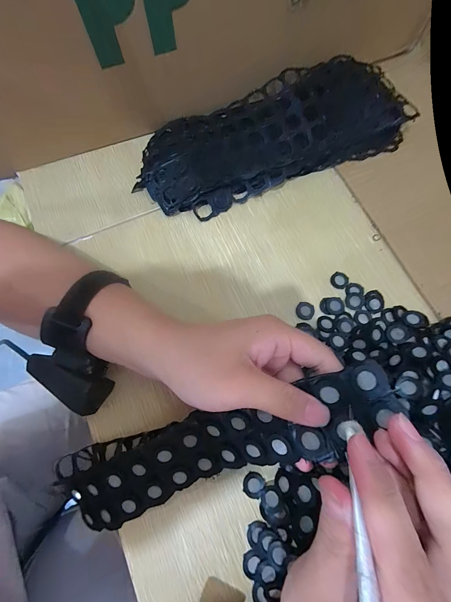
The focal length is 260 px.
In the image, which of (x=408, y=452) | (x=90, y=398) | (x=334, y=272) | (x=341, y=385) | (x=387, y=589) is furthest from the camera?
(x=334, y=272)

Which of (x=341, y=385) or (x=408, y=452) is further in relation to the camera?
(x=341, y=385)

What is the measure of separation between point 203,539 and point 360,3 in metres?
0.577

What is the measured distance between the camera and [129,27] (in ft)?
0.783

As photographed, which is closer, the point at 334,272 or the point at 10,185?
the point at 334,272

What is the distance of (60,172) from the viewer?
1.050 feet

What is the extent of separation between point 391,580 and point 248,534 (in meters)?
0.149

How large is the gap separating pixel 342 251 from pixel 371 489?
236 mm

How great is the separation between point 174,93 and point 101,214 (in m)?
0.203

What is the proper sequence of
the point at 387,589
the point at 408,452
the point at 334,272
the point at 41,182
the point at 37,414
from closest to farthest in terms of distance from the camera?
the point at 387,589
the point at 408,452
the point at 334,272
the point at 41,182
the point at 37,414

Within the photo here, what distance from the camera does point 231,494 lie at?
0.222 meters

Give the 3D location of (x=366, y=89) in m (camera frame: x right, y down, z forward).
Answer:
(0.174, -0.259, 0.322)

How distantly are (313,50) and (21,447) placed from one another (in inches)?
26.30

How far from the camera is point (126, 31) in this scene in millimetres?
241

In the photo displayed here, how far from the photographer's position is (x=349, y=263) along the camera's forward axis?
0.287m

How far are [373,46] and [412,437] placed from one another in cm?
50.0

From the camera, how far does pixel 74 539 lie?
34.7cm

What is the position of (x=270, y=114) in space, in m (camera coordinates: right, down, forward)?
(0.053, -0.220, 0.309)

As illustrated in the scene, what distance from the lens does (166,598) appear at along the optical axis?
0.202 meters

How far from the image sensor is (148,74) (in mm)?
302

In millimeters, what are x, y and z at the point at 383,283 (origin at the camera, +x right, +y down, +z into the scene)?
(169, -19, 280)

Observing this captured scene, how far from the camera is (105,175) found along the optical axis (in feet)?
1.050

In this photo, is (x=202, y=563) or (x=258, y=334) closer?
(x=258, y=334)
